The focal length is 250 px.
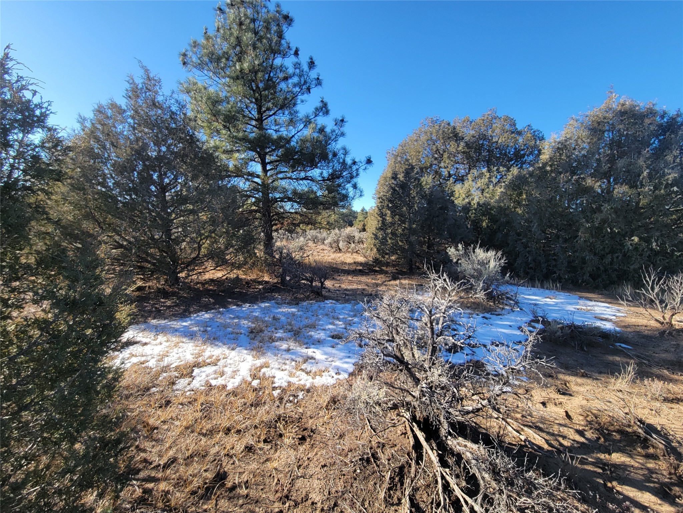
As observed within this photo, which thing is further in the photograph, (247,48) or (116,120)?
(247,48)

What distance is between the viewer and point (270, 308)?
6.23 metres

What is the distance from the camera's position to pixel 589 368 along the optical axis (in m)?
3.72

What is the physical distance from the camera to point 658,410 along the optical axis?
9.14 ft

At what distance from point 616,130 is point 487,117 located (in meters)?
8.18

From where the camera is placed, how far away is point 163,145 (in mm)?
6215

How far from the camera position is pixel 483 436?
236 centimetres

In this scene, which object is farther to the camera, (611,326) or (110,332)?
(611,326)

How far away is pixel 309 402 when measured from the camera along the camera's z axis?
2.92 metres

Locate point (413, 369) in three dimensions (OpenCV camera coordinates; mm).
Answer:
(657, 1028, 2264)

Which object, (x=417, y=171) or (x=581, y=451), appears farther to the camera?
(x=417, y=171)

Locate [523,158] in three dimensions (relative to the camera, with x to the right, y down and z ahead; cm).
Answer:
(1180, -636, 1616)

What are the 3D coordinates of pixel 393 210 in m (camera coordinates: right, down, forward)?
(2.07, -1.85, 10.01)

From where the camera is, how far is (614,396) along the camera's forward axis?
3.01m

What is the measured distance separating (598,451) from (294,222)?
8.91 meters

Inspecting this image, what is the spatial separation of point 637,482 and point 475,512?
5.00ft

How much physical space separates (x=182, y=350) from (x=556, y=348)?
6.42 meters

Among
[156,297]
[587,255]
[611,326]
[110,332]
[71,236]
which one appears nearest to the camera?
[110,332]

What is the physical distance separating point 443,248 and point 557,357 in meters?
6.84

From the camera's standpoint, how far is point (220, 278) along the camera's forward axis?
7.69 meters

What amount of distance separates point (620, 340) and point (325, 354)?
5398 mm

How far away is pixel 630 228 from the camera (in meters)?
8.41

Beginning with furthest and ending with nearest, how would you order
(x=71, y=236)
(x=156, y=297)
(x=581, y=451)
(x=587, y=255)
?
(x=587, y=255), (x=156, y=297), (x=71, y=236), (x=581, y=451)
